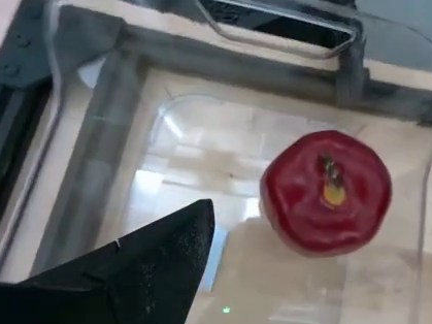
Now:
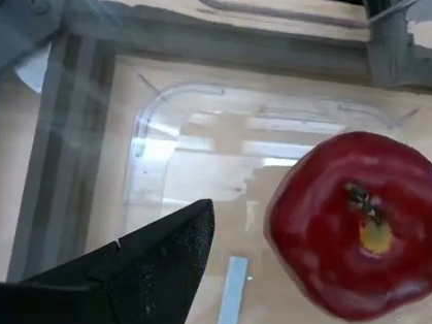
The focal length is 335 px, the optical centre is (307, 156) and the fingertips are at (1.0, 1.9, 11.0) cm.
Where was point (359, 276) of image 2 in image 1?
[321, 220]
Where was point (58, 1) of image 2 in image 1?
[116, 26]
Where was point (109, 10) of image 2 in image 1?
[153, 35]
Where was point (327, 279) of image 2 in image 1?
[299, 222]
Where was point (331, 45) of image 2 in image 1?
[309, 73]
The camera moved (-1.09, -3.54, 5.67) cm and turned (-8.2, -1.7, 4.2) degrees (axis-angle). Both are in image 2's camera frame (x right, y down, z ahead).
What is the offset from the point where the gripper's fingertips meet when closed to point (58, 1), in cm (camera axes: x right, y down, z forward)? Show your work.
Same point in image 1: (116, 26)
Lens distortion: small
Corrected for the turn = (116, 26) rotated by (8.2, 1.7, -4.2) degrees = (106, -15)
Parallax in x = 106 − 58 = 48 px
Pixels from centre = 106 − 307 = -201 px
Depth = (focal length × move right − pixels from centre × move ahead) ÷ parallax = (335 × (-1.09) − (-201) × 5.67) ÷ 48 = (-365.15 − (-1139.67)) ÷ 48 = 774.52 ÷ 48 = 16.1 cm
Right of the camera = (x − centre x) × depth ÷ focal length = (58 − 307) × 16.1 ÷ 335 = -12.0 cm
Down from the camera = (y − centre y) × depth ÷ focal length = (1 − 156) × 16.1 ÷ 335 = -7.4 cm
From the fingertips = (right, down, depth) − fingertips = (-12.0, -7.4, 16.1) − (1.0, 1.9, 11.0) = (-13.0, -9.3, 5.1) cm
Between the fingers? no
